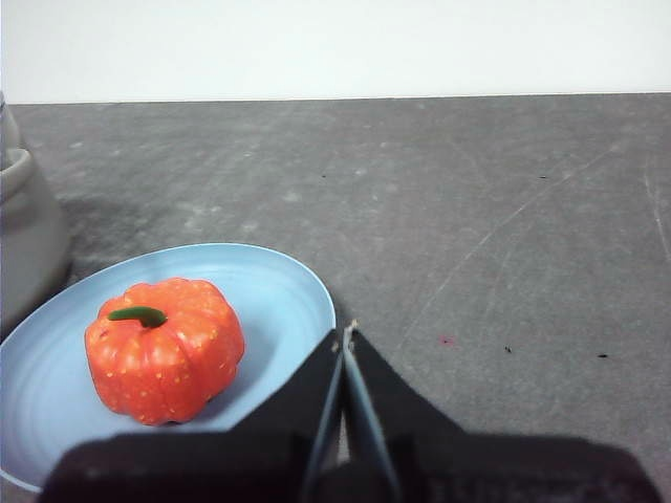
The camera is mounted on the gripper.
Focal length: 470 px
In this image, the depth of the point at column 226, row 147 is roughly 0.607 m.
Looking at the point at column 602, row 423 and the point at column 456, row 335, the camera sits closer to the point at column 602, row 423.
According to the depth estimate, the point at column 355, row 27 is 0.700 m from the camera.
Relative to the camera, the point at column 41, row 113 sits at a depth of 0.795 m.
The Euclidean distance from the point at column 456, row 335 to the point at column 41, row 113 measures 0.812 m.
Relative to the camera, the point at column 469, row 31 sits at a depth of 0.676 m.
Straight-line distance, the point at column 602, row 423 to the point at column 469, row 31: 0.593 m.
